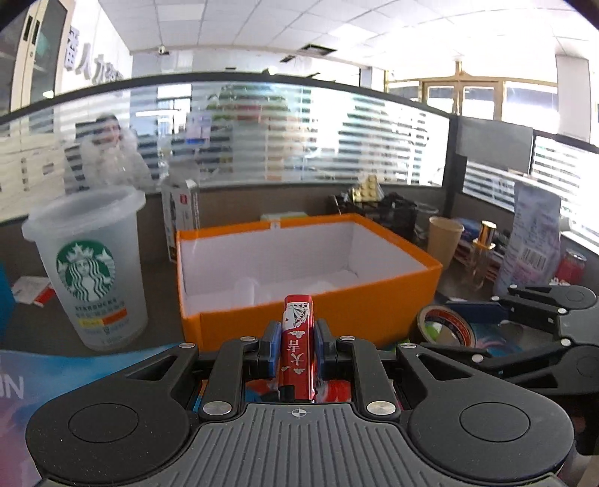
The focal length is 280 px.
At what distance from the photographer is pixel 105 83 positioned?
1.078 feet

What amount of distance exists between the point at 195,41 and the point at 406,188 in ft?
15.12

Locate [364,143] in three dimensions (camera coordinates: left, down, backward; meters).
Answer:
(-0.141, -0.255, -0.571)

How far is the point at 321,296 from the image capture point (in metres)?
0.24

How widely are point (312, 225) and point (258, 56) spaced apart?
518.2 cm

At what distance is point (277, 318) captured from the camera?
0.23m

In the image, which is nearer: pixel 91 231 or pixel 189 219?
pixel 91 231

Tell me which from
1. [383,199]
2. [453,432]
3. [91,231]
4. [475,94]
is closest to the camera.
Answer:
[453,432]

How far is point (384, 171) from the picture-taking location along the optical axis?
0.62m

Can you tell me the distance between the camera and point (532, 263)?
32.0 centimetres

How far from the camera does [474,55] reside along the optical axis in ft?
8.87

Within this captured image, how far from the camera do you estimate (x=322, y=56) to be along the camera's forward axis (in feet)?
13.81

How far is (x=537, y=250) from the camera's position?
1.028 ft

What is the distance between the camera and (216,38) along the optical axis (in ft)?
10.63

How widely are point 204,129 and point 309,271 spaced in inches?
12.49

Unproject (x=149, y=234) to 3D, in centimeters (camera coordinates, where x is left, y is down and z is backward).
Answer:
(28.5, -4.6, -47.4)

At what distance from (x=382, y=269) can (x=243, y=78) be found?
1.353 feet

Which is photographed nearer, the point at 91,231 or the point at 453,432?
the point at 453,432

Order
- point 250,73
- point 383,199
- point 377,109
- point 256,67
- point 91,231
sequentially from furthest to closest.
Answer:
1. point 256,67
2. point 383,199
3. point 377,109
4. point 250,73
5. point 91,231

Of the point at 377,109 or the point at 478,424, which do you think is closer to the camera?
the point at 478,424

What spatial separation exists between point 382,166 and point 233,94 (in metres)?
0.37

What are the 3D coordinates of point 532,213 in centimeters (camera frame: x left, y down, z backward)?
(-36.3, -7.1, -32.1)

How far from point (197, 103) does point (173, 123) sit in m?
0.06
